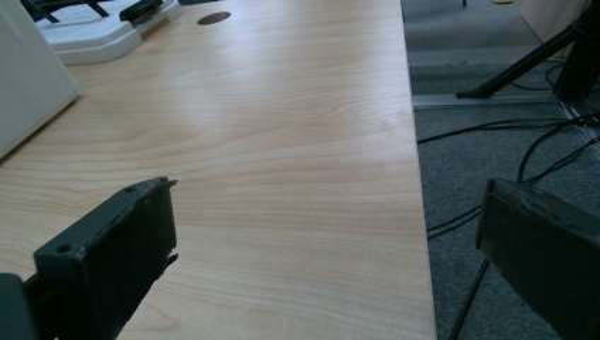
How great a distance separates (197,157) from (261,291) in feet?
0.355

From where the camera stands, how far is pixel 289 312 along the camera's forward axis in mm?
122

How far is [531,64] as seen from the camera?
1.090 metres

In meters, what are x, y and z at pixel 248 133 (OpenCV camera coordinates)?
(-0.036, -0.025, 0.215)

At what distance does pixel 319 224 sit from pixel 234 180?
0.202 ft

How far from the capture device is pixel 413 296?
0.388 feet

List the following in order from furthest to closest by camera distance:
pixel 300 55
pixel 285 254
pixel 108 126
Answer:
pixel 300 55 → pixel 108 126 → pixel 285 254

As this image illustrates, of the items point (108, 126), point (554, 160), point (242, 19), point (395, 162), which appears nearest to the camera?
point (395, 162)

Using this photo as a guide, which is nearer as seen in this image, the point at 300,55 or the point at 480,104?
the point at 300,55

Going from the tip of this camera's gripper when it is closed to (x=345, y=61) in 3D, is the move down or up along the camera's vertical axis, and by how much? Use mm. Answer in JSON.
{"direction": "up", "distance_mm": 101}

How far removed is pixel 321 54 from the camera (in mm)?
287

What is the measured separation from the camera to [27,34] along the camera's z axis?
255 mm

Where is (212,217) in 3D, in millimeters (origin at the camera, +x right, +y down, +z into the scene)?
(-46, 26, 165)

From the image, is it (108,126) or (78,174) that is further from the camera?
(108,126)

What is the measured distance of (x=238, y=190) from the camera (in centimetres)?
17.6

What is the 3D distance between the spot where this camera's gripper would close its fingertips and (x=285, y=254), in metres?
0.046

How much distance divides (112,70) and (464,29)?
185.7 cm

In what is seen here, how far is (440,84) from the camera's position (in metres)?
1.335

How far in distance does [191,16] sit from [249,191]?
401mm

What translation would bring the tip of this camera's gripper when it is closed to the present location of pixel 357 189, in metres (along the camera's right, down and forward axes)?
(0.022, 0.004, 0.050)

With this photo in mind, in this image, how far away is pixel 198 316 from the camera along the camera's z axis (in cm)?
12.7

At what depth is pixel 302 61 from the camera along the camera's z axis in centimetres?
28.4

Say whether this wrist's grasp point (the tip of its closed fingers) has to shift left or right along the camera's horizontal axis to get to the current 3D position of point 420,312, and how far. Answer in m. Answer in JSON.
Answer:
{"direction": "right", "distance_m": 0.036}

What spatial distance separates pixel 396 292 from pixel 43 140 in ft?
0.977

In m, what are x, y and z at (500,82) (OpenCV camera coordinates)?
(0.767, -0.331, 1.167)

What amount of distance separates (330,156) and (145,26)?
36.2 centimetres

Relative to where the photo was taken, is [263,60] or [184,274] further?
[263,60]
